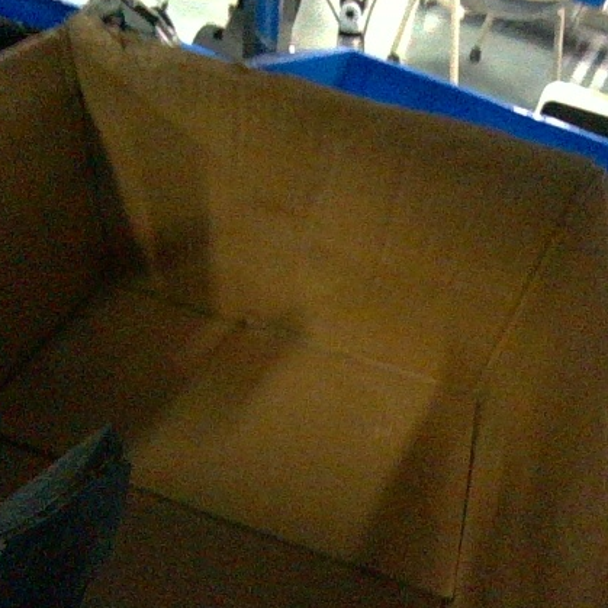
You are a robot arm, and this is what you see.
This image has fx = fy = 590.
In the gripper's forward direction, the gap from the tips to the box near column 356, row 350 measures 11.0 in.
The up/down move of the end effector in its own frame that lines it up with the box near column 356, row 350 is 6.4 in down.
